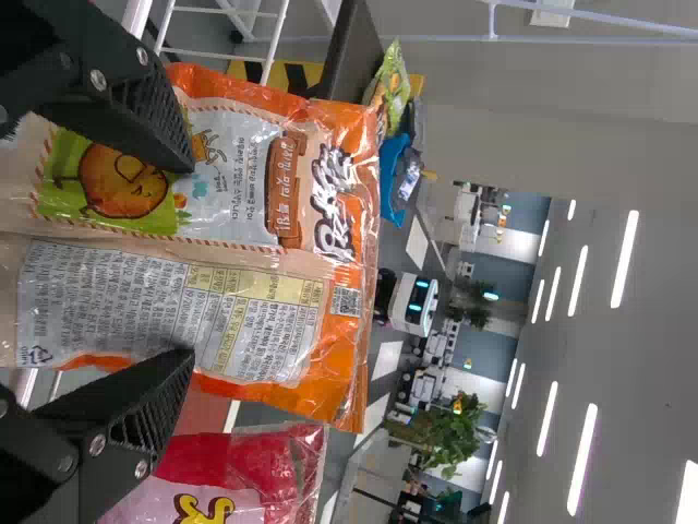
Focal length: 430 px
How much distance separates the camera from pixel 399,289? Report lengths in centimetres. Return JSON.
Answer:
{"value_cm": 466}
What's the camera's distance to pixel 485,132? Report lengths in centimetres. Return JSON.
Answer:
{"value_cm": 160}
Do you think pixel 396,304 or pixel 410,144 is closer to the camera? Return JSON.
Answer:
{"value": "pixel 410,144"}
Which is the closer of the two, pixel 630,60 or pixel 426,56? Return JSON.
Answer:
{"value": "pixel 630,60"}
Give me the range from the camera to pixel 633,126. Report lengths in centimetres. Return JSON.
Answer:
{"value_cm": 133}
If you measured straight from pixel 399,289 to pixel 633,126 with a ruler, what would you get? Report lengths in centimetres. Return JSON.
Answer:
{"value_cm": 343}
